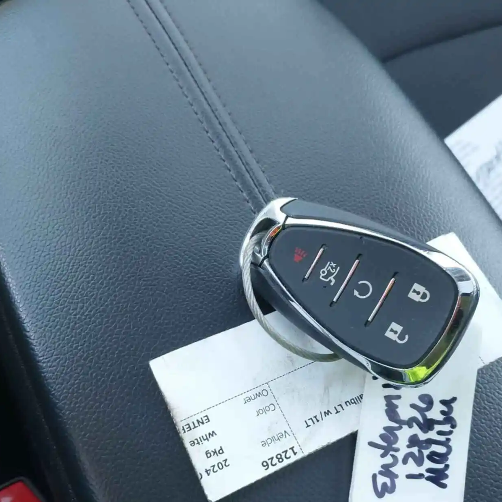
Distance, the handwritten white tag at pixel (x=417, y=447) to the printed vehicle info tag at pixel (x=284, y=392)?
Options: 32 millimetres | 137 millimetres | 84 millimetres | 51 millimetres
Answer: 51 millimetres
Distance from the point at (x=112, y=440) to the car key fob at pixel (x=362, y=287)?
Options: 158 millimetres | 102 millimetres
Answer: 102 millimetres
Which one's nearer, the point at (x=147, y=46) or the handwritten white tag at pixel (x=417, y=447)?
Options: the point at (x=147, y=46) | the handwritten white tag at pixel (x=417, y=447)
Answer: the handwritten white tag at pixel (x=417, y=447)
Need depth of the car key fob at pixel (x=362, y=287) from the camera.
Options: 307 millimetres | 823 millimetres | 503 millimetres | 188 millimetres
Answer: 307 millimetres
